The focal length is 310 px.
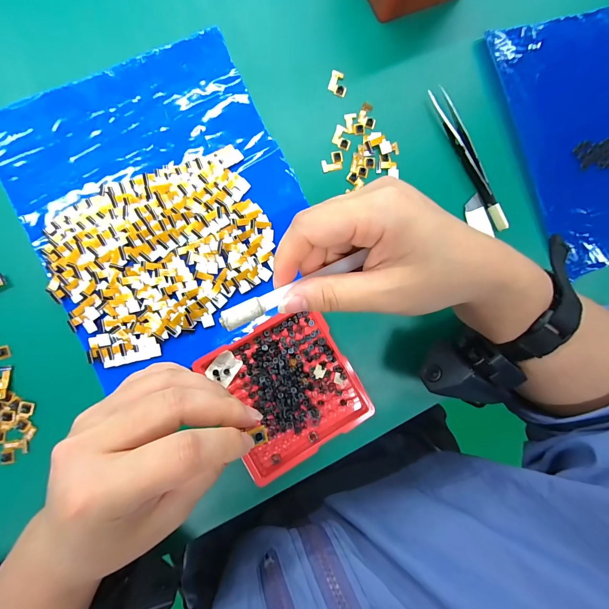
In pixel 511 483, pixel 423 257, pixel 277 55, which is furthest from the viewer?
pixel 277 55

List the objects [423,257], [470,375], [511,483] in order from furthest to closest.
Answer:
[511,483] > [470,375] > [423,257]

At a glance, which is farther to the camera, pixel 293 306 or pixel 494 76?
pixel 494 76

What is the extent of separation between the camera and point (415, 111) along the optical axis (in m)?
0.257

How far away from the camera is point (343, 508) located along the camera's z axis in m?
0.250

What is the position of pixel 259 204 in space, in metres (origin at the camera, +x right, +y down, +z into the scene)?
(-0.035, -0.077, 0.240)

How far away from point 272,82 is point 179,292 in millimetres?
183

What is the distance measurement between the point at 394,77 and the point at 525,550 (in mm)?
347

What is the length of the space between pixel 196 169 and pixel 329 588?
0.298 meters

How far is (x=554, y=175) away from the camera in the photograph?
0.267 metres

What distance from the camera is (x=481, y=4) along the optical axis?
28.1 cm

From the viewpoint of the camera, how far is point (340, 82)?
253 mm

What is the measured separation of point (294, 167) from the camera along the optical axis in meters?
0.246

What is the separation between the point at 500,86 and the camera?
0.869ft

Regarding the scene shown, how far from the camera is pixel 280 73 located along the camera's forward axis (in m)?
0.250

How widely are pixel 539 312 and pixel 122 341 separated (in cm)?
27.0

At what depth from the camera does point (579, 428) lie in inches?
8.71

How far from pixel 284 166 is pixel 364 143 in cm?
6.8

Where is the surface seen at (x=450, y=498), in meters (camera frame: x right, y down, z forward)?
(0.112, 0.150, 0.240)

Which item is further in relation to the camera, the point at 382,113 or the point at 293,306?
the point at 382,113

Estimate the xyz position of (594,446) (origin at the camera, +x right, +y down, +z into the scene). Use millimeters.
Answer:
(188, 92, 201)

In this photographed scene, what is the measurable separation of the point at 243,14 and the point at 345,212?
0.234 metres

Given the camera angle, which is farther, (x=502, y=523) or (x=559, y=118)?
(x=559, y=118)
